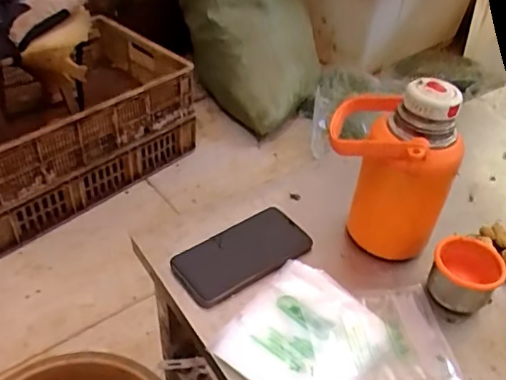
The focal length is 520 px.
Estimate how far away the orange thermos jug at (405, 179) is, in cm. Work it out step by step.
Edge pixels: (409, 82), (409, 259)
Physical span across the view ≈ 19.4 cm
Apparent span = 259 − 82 = 177 px
Depth = focal length × physical span ÷ apparent span = 520 × 19.4 ÷ 177 = 57.0 cm
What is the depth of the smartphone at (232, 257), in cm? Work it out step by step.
Edge pixels: (182, 286), (298, 225)
Physical span across the view ≈ 14.7 cm
Apparent span = √((298 − 182)² + (286 − 225)²) = 131 px
Depth = focal length × physical span ÷ apparent span = 520 × 14.7 ÷ 131 = 58.4 cm
